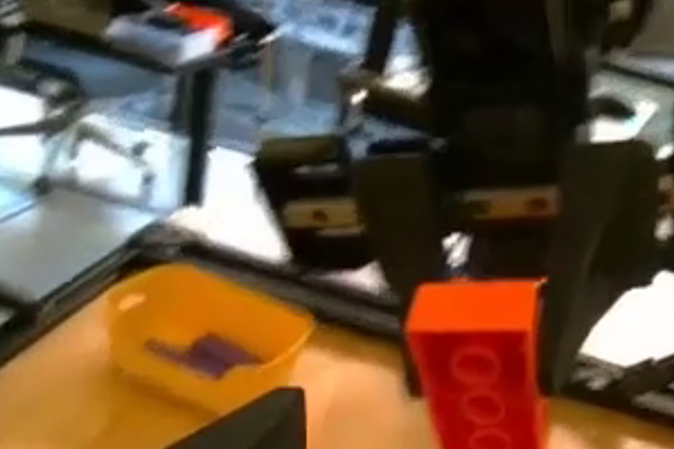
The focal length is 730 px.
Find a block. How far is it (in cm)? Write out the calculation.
Location: (479, 380)
Edges: (422, 385), (537, 380)
Span in the image = sqrt((537 - 422)^2 + (385 - 380)^2) = 115 px
True span: about 3.3 cm
Distance from the camera = focal length * true span / span in the image = 730 * 3.3 / 115 = 20.9 cm
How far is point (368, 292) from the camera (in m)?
0.785
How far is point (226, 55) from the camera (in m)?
2.149
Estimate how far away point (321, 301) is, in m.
0.746
